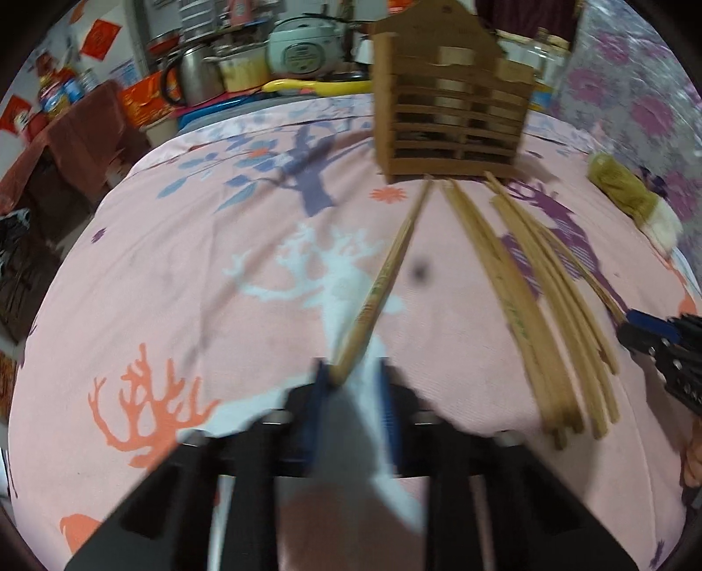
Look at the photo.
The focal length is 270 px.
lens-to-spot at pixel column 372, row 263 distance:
6.5in
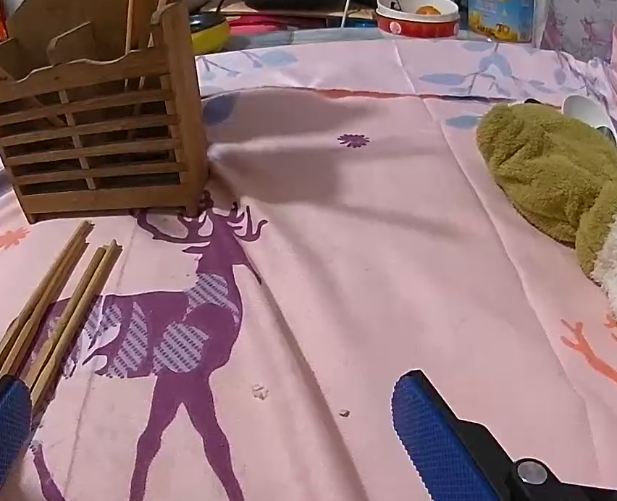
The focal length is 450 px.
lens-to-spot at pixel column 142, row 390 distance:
7.4in
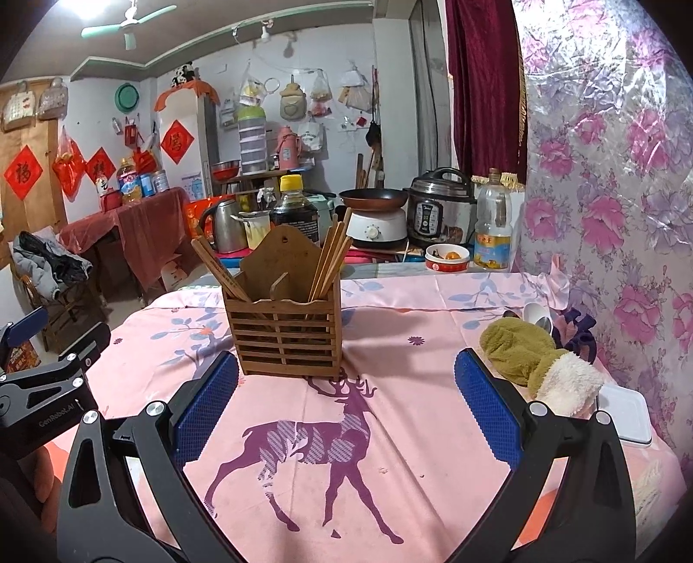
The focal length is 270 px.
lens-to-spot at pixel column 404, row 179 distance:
84.6in
